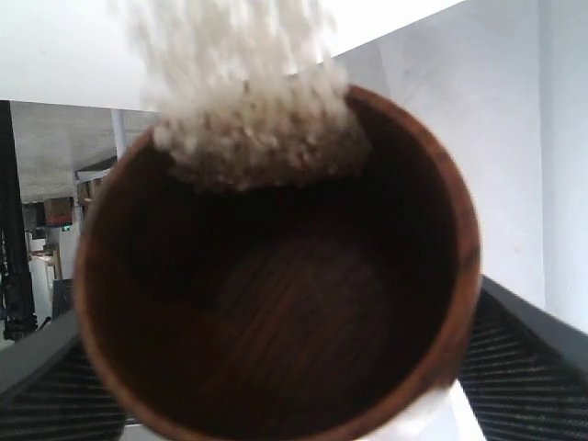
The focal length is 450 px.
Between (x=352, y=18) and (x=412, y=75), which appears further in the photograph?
(x=412, y=75)

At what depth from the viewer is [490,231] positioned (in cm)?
51.6

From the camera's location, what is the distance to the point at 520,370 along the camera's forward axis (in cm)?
8.5

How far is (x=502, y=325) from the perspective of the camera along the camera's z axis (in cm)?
9.0

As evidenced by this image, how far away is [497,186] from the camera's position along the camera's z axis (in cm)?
50.4

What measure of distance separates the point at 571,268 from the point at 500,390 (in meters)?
0.451

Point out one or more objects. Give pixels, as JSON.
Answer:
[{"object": "wooden cup", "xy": [277, 266]}]

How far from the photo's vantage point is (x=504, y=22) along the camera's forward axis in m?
0.469

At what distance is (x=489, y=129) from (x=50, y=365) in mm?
505

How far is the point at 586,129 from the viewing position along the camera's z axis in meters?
0.440

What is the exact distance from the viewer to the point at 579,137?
0.446m

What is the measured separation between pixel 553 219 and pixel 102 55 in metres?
0.460

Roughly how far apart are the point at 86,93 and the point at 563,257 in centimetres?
52.1

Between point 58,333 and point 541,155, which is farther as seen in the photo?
point 541,155

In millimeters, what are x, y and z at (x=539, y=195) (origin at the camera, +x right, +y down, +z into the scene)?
(260, -7, 481)

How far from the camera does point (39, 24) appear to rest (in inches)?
11.98

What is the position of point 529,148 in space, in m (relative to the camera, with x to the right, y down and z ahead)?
(0.248, -0.056, 0.478)

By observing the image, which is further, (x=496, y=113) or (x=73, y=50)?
(x=496, y=113)
